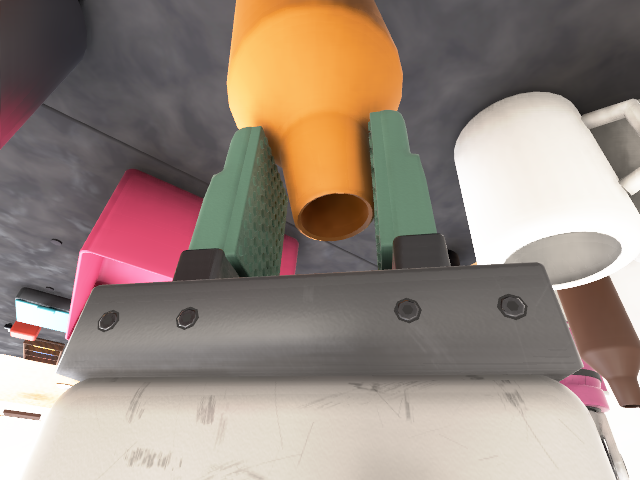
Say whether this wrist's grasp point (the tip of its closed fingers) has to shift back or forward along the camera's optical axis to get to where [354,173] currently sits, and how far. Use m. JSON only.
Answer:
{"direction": "back", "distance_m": 0.031}

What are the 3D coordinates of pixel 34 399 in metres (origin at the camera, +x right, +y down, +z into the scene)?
(-1.675, 0.936, 2.018)

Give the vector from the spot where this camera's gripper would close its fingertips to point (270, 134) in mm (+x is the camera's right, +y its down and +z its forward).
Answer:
(-18, -7, -10)

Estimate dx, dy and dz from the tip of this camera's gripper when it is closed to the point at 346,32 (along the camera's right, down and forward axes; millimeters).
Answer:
(7, -38, -17)

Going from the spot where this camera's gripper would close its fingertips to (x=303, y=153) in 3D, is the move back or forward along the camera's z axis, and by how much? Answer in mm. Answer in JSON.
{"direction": "back", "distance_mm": 26}

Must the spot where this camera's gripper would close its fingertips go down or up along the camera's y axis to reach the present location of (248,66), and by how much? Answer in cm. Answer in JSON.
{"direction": "up", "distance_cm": 3.0}

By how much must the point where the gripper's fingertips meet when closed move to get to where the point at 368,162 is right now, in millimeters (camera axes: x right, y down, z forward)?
(14, 5, -22)

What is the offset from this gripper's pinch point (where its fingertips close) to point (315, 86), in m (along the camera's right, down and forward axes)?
(-0.003, -0.019, -0.020)

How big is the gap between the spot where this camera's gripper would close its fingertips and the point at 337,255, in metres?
0.364

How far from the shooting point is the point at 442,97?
0.283 m

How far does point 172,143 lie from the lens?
0.345 meters

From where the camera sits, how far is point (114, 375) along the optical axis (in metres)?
0.067

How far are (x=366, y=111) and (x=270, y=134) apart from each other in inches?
1.31

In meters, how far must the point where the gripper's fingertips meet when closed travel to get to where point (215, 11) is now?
0.191

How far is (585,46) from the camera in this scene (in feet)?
0.800

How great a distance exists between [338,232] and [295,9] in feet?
0.238

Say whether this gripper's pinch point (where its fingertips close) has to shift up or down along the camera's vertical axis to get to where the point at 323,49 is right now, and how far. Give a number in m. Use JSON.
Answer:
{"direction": "up", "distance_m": 0.031}

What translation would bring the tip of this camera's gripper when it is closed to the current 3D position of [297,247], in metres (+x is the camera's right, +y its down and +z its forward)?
(-0.031, 0.039, 0.326)

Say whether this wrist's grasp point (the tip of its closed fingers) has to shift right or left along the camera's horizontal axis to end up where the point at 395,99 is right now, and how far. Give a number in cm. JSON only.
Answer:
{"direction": "right", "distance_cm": 2.8}

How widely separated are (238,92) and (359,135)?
4.9cm
